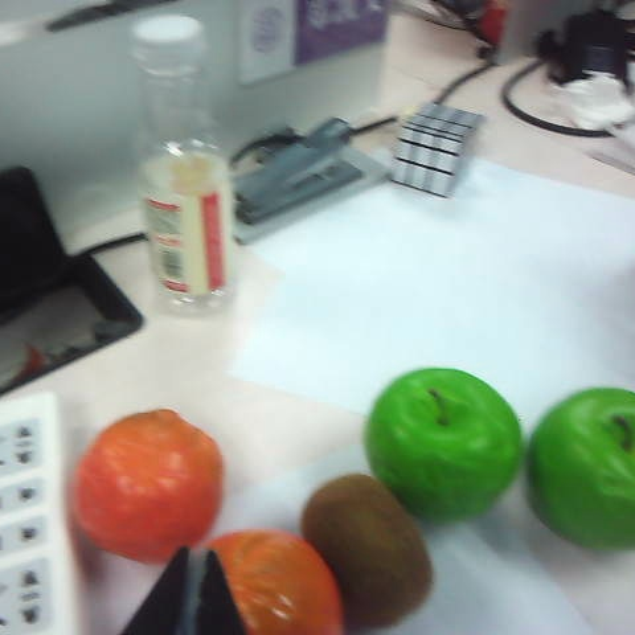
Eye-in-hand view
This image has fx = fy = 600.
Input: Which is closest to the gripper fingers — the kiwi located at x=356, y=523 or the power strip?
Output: The kiwi.
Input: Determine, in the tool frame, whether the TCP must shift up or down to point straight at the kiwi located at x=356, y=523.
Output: Down.
